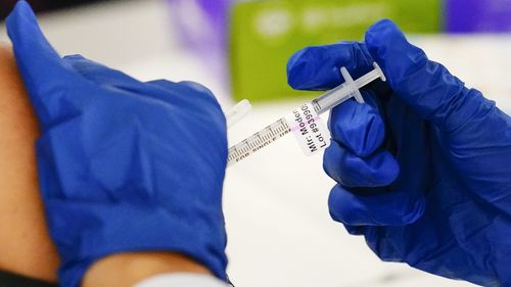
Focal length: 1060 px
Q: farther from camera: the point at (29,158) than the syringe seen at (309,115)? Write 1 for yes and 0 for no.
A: 0
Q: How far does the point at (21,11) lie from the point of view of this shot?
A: 40.9 centimetres.
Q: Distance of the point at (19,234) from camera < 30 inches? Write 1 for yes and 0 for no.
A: 1
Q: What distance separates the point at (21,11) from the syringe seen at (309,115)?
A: 13.3 centimetres.
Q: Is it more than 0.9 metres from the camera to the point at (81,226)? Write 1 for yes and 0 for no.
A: 0
